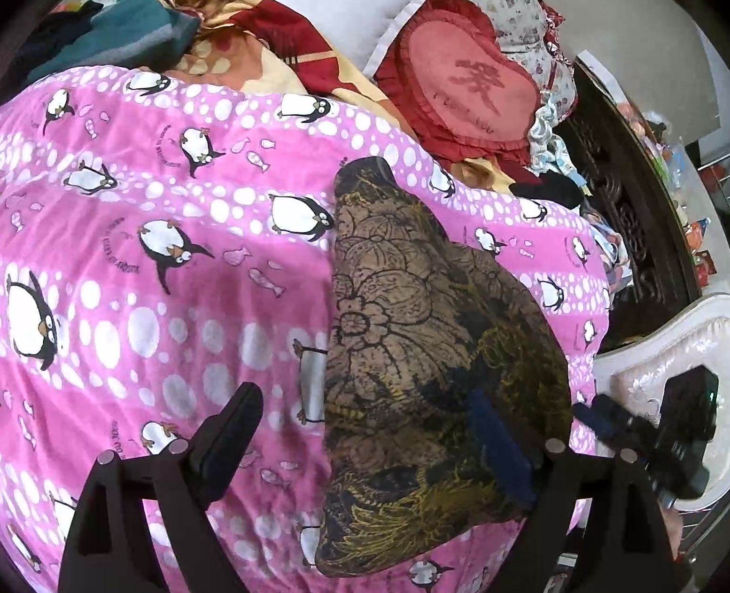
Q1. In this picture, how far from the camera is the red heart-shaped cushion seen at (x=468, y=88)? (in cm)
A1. The z-distance from the camera to the red heart-shaped cushion seen at (x=468, y=88) is 42.6 cm.

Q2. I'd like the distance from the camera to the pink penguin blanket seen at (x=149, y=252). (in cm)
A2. From the lens, the pink penguin blanket seen at (x=149, y=252) is about 12.6 cm away.

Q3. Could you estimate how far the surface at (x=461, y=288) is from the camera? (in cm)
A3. In camera coordinates, the surface at (x=461, y=288) has a depth of 16.7 cm.

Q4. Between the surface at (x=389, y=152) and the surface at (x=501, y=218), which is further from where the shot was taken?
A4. In this photo, of the surface at (x=501, y=218) and the surface at (x=389, y=152), the more distant one is the surface at (x=501, y=218).

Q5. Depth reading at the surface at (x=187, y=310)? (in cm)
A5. The surface at (x=187, y=310) sits 12.4 cm from the camera.

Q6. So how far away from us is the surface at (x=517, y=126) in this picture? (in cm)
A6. The camera sees the surface at (x=517, y=126) at a depth of 46.2 cm.

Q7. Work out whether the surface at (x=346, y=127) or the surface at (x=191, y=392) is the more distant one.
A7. Between the surface at (x=346, y=127) and the surface at (x=191, y=392), the greater distance from the camera belongs to the surface at (x=346, y=127).

